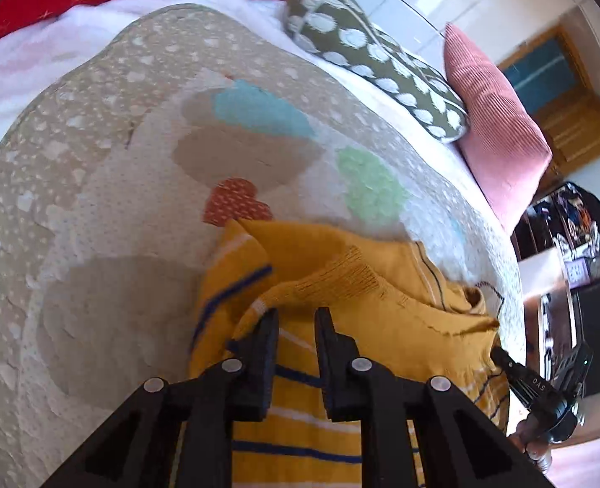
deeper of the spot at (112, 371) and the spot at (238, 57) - the spot at (238, 57)
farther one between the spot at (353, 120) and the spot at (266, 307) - the spot at (353, 120)
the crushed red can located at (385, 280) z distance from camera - no crushed red can in this image
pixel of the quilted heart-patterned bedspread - (110, 216)
